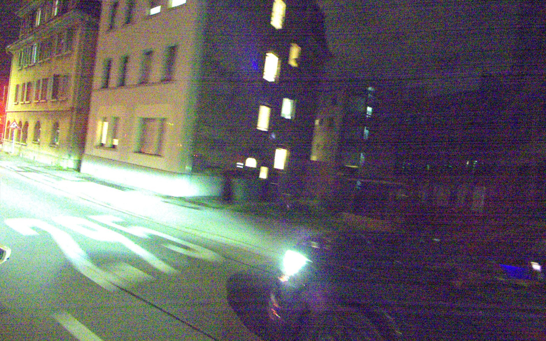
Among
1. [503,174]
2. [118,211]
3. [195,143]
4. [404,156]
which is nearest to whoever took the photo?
[118,211]

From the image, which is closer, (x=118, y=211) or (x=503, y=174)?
(x=118, y=211)

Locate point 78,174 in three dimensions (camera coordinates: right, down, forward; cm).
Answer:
(-1075, -17, 1538)

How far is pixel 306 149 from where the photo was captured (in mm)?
19513

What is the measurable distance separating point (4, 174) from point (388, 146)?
3431 cm

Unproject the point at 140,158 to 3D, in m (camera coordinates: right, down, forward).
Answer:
(-6.23, -0.90, 13.06)

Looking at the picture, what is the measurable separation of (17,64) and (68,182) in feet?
78.2

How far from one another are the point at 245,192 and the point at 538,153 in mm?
15363

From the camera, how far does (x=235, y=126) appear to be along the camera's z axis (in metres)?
13.6

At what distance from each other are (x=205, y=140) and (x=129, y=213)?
525cm

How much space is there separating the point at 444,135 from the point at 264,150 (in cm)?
4479

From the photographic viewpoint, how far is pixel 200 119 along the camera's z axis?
470 inches

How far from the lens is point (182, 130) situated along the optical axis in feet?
37.3

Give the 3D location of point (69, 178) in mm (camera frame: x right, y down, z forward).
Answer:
(-9814, 5, 13451)

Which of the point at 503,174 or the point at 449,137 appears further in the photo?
the point at 449,137

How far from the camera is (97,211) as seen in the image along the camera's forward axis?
7.50 m

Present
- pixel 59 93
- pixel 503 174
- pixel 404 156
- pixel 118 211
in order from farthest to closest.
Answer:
pixel 404 156
pixel 503 174
pixel 59 93
pixel 118 211

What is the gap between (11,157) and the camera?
21.8m

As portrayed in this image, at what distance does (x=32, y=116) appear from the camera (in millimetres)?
22987

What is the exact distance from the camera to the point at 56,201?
8071mm

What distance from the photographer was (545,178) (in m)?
13.6

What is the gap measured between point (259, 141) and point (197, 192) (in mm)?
4742

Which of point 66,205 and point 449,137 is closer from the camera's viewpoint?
point 66,205
